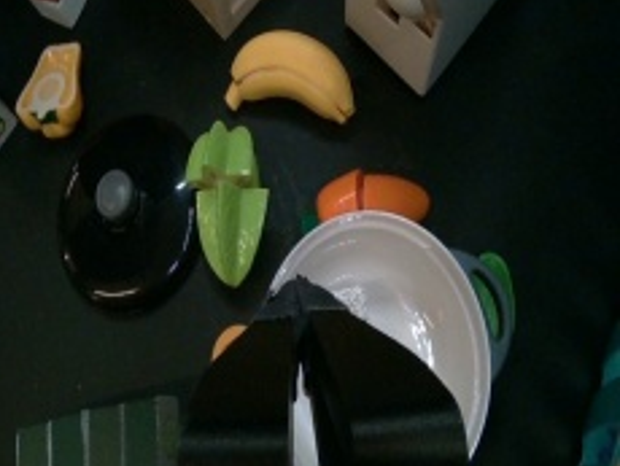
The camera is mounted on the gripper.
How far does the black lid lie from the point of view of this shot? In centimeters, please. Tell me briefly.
About 28.1 cm.
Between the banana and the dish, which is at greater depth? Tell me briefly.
The banana is farther.
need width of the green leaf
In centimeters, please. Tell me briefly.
About 4.5 cm.
